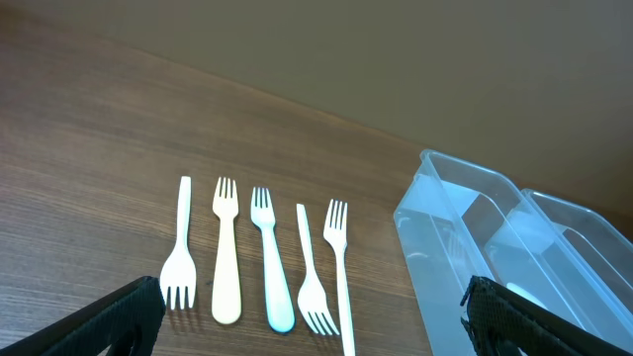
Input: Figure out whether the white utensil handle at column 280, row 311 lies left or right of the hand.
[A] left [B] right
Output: [A]
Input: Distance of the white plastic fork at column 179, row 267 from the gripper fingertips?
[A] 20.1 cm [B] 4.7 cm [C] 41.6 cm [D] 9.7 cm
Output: [A]
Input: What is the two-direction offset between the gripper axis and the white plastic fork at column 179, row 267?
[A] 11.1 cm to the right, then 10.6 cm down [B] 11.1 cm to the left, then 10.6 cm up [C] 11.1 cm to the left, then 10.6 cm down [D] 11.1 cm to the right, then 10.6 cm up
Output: [C]
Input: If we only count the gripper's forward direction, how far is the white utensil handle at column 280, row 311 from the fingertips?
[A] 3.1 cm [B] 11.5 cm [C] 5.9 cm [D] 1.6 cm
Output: [B]
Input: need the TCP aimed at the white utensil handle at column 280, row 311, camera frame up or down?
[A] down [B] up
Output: [A]
